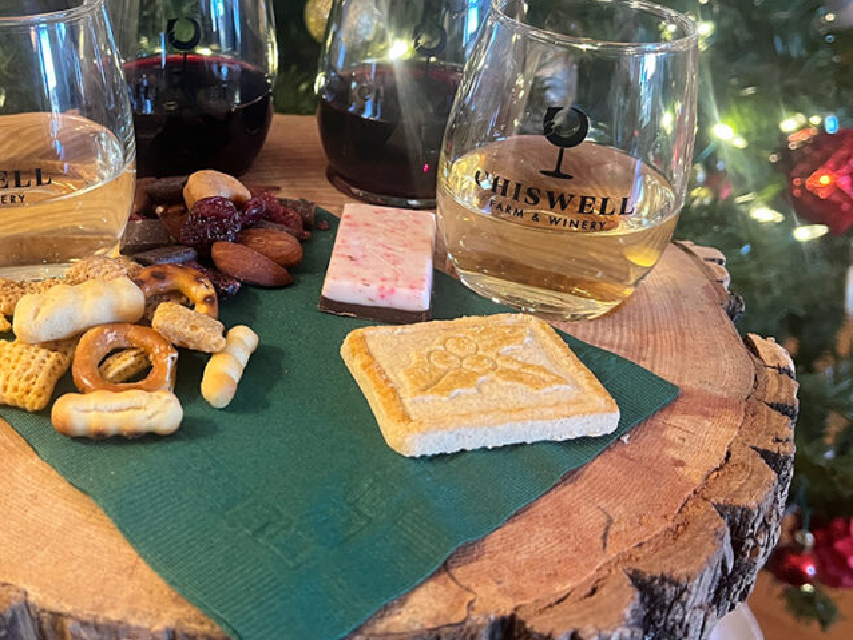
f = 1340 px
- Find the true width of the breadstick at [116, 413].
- About 0.010 meters across.
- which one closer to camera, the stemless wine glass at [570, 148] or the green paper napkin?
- The green paper napkin is the nearer one.
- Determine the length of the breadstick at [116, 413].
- Around 0.032 meters, longest side.
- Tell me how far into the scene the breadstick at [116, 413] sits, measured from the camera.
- Around 0.329 meters.
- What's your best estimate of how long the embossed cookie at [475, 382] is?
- Somewhere around 0.067 meters.
